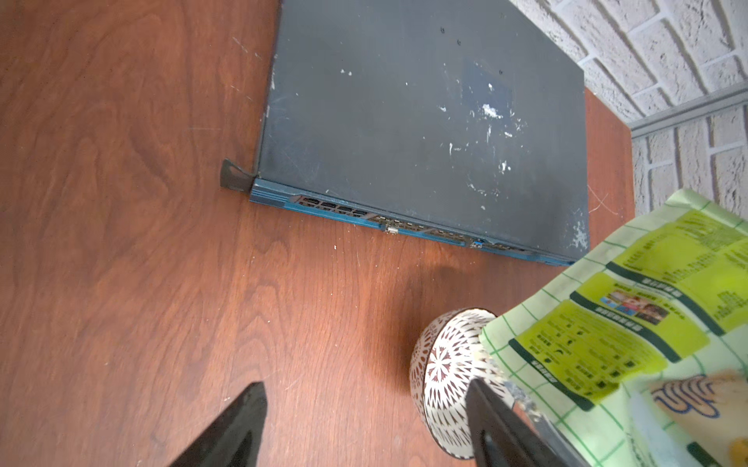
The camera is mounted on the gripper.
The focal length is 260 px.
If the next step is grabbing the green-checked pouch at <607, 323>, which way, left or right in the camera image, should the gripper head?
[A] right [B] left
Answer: A
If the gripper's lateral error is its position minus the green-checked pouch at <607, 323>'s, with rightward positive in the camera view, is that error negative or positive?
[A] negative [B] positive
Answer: A
